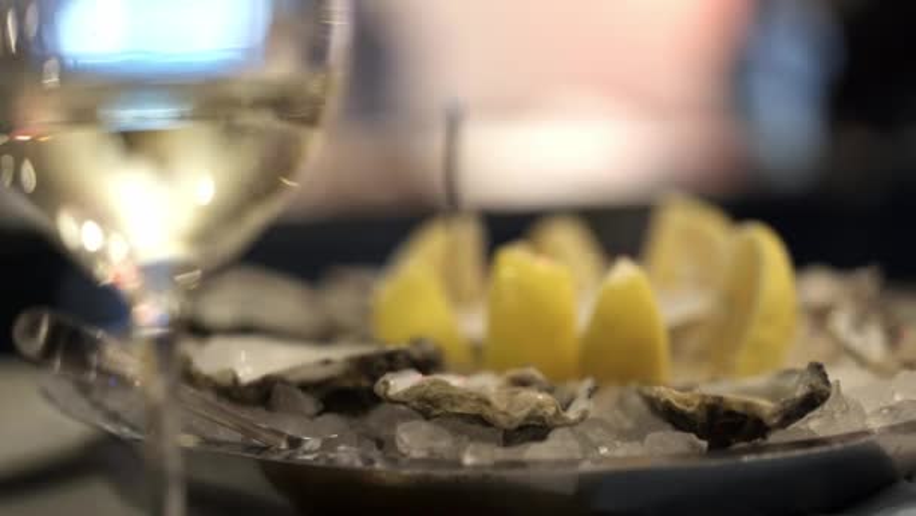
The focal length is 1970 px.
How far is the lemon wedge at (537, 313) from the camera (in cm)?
79.2
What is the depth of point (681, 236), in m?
0.94
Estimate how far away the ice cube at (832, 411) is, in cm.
67.5
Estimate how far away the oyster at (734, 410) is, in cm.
66.5
